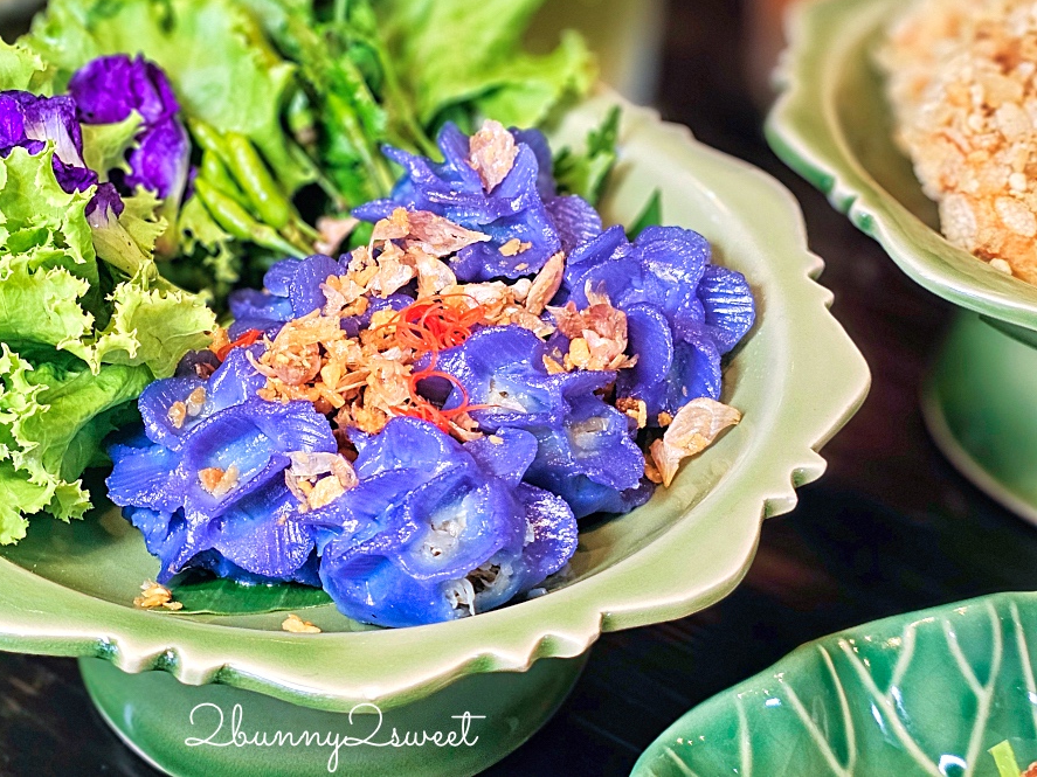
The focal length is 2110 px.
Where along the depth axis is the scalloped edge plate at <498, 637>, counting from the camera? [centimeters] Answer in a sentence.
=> The scalloped edge plate at <498, 637> sits 34.2 centimeters from the camera.
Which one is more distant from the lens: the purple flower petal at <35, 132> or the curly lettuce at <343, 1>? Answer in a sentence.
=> Of the purple flower petal at <35, 132> and the curly lettuce at <343, 1>, the camera is farther from the curly lettuce.
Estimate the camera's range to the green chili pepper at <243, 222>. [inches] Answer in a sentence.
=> Looking through the camera, the green chili pepper at <243, 222> is about 17.0 inches away.
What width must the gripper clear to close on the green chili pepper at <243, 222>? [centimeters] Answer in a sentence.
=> Side to side, the width of the green chili pepper at <243, 222> is about 0.5 centimeters.
